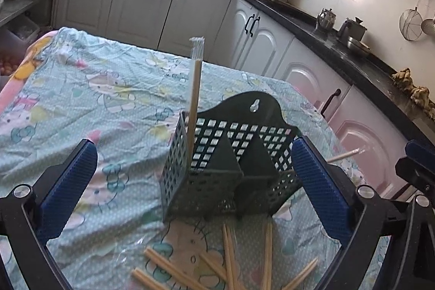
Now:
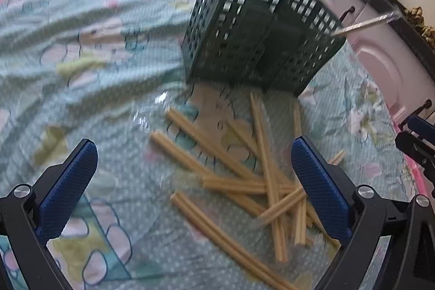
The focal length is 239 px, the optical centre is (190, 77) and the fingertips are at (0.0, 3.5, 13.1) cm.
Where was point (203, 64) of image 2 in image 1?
[177, 208]
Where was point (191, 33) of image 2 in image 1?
[167, 177]
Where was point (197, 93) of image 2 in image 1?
[173, 231]
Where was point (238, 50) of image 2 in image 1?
[212, 192]
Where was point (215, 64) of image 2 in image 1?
[190, 206]
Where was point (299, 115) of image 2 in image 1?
[271, 236]
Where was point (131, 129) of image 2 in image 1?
[115, 266]
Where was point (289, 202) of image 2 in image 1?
out of view
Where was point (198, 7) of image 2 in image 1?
[172, 157]
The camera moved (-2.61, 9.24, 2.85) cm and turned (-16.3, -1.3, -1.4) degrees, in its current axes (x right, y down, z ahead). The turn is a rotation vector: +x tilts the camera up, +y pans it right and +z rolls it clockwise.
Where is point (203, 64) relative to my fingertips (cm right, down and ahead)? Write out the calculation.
Match in image 1: (177, 208)
Lens distortion: too large to triangulate
Depth by eye ≈ 25.8 cm
Right of the camera = (x − centre x) × depth ÷ focal length = (203 − 190) × 25.8 ÷ 239 = 1.4 cm
Down from the camera = (y − centre y) × depth ÷ focal length = (64 − 77) × 25.8 ÷ 239 = -1.4 cm
From the fingertips = (right, down, depth) − fingertips = (1.4, -1.4, 25.8) − (0.0, 3.5, 13.1) = (1.4, -4.9, 12.7) cm
Between the fingers? no
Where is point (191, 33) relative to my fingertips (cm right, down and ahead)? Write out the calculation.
Match in image 1: (167, 177)
Lens distortion: too large to triangulate
Depth by eye ≈ 27.8 cm
Right of the camera = (x − centre x) × depth ÷ focal length = (191 − 190) × 27.8 ÷ 239 = 0.1 cm
Down from the camera = (y − centre y) × depth ÷ focal length = (33 − 77) × 27.8 ÷ 239 = -5.1 cm
From the fingertips = (right, down, depth) − fingertips = (0.1, -5.1, 27.8) − (0.0, 3.5, 13.1) = (0.1, -8.6, 14.7) cm
Between the fingers? no
